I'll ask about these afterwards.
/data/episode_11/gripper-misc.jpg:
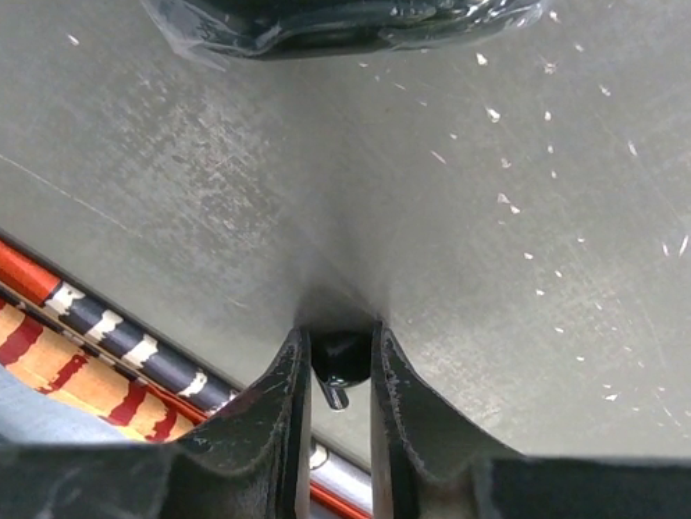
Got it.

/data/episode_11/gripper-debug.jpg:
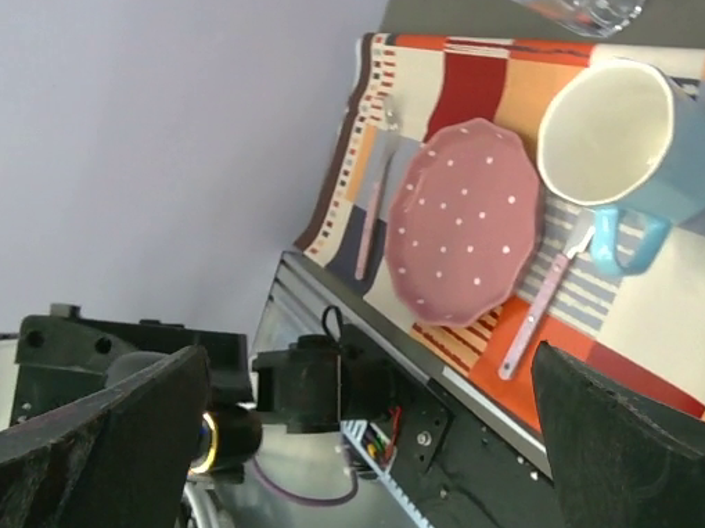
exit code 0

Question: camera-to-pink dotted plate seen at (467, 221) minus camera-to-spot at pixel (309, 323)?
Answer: -0.219m

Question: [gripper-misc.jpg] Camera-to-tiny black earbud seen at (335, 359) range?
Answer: 0.144m

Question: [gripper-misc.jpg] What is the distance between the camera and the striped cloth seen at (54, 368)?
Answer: 0.136m

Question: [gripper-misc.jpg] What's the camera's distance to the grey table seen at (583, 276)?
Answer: 0.135m

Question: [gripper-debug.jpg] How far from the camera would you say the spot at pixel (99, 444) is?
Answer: 0.091m

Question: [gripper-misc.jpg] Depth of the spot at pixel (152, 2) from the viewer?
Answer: 0.081m

